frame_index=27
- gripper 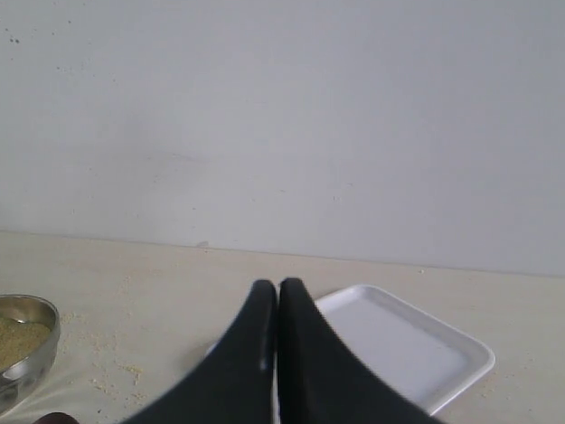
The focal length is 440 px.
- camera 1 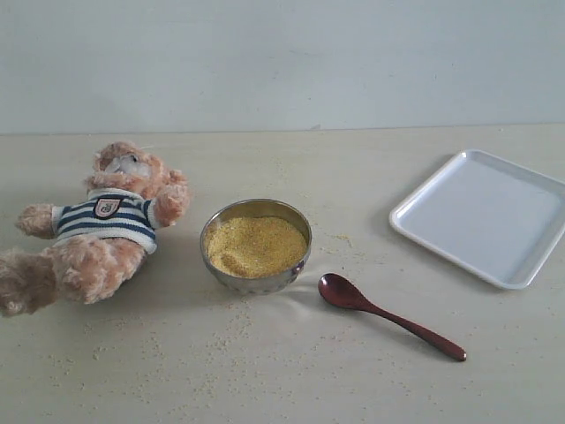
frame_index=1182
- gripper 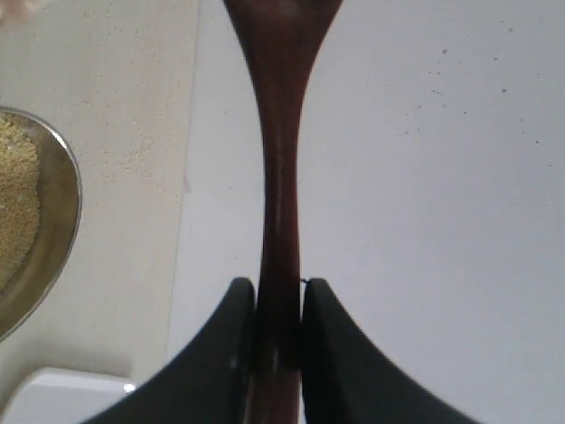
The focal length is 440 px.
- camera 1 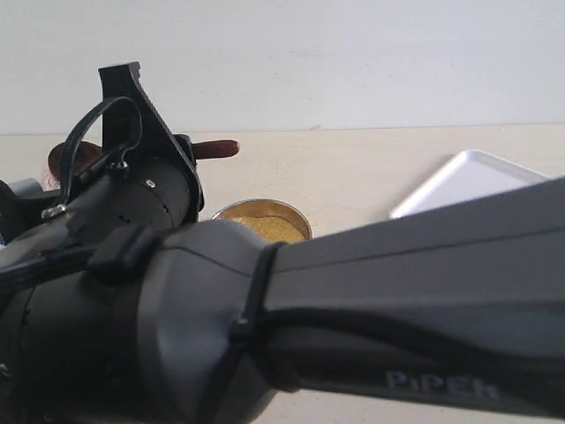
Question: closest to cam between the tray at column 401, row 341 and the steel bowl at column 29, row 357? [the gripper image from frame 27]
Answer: steel bowl

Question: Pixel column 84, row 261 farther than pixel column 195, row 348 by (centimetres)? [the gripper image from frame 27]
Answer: 19.0

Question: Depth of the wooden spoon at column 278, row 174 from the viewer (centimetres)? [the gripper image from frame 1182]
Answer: 11.4

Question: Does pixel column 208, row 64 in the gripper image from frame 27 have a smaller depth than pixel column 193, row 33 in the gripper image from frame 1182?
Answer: no

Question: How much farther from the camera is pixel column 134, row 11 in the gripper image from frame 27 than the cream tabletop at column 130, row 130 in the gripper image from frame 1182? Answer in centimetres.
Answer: 17.3

